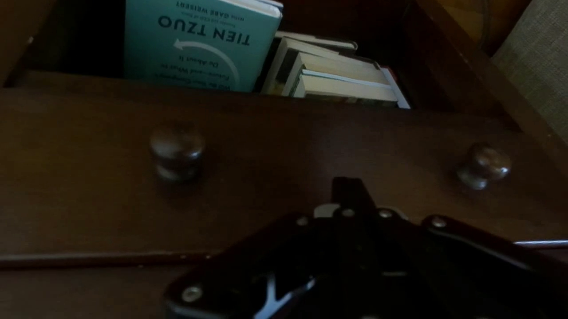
the drawer at 284,146 / point 240,149 distance	28 millimetres
the drawer at 284,146 camera depth	202 millimetres
distance between point 552,212 and point 518,38	565 millimetres
